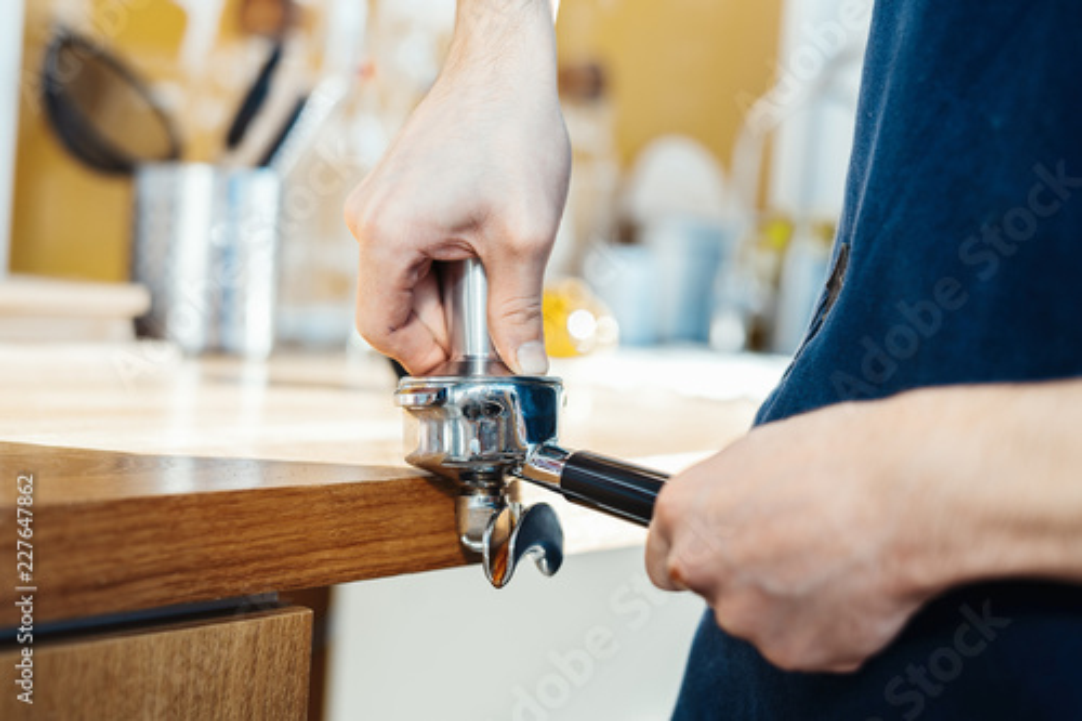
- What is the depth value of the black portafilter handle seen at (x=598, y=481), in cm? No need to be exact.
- 74 cm
